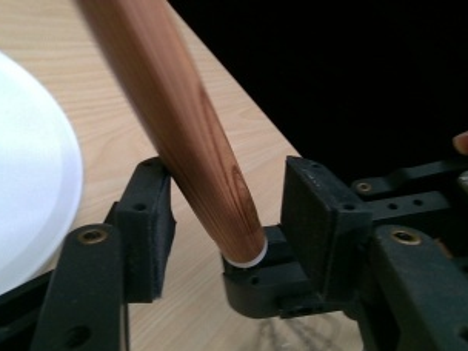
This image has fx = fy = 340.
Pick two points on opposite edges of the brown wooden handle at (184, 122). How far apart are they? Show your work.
Real size ≈ 1.7 cm
Edge pixels: (152, 139), (212, 108)
Size in the image = √((212 - 152)² + (139 - 108)²) = 68 px
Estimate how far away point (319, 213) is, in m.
0.08
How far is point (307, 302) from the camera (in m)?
0.12
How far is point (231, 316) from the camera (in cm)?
23.3
